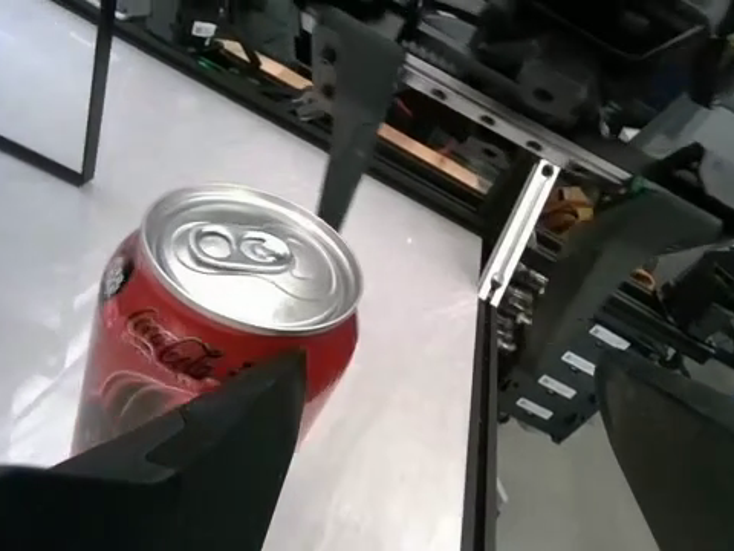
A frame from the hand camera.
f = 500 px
### depth of the spot at (78, 40) relative to the spot at (37, 74), how much more
In millimetres, please. Reply in plain English.
Compared with the spot at (37, 74), the spot at (78, 40) is farther from the lens by 66 millimetres.

### How far from the camera would you say the spot at (633, 430) is, in millimetres? Reply in plain English.
The camera sees the spot at (633, 430) at a depth of 86 millimetres.

### Please determine whether the spot at (95, 247) is closer to the camera than the spot at (630, 283). Reply YES or NO.
YES

### Of the spot at (457, 432) and the spot at (407, 196), which one is farther from the camera? Reply in plain English.
Measured from the camera, the farther of the spot at (407, 196) and the spot at (457, 432) is the spot at (407, 196).

### Next, the distance between the spot at (457, 432) and the spot at (407, 196). In millimetres, please. Reply in plain English.
The 3D distance between the spot at (457, 432) and the spot at (407, 196) comes to 268 millimetres.

